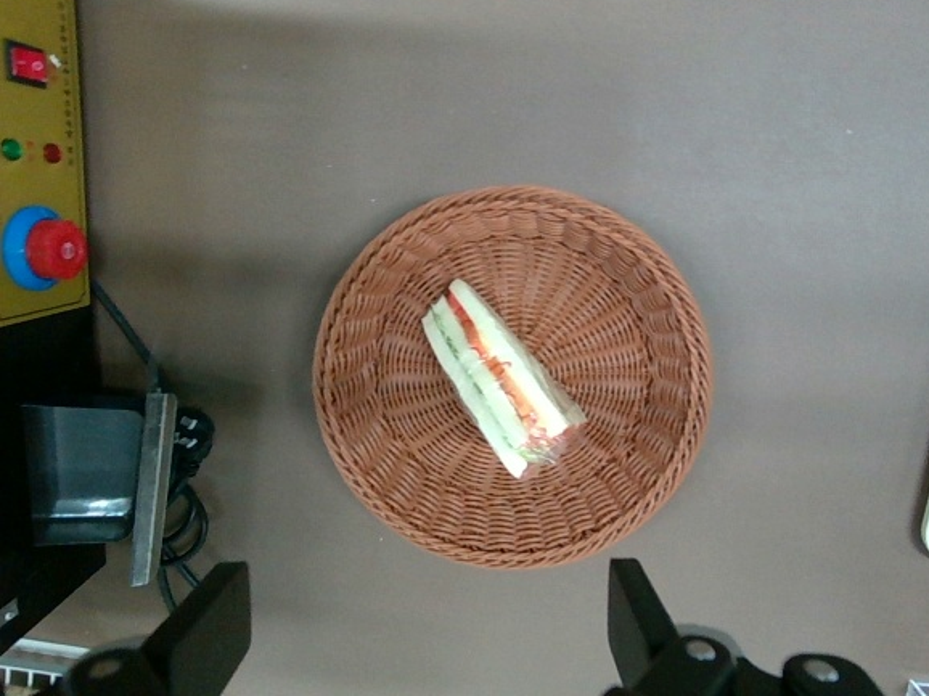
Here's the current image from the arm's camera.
More than 10 centimeters wide: is that true of the basket at <370, 407>?
yes
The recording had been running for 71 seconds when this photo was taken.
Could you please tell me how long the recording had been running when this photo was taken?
The recording had been running for 71 seconds.
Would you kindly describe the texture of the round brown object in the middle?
A woven wicker texture
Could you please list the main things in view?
Basket, sandwich, yellow control panel, black cable, gripper jaws
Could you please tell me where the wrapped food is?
In the round brown container
